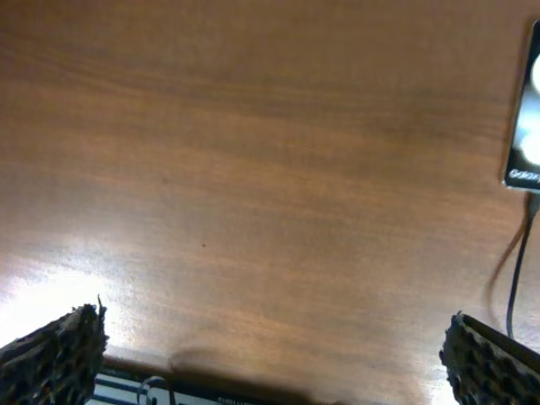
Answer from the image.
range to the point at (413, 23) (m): 0.36
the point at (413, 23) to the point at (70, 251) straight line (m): 0.46
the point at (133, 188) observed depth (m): 0.42
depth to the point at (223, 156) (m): 0.40
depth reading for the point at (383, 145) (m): 0.38
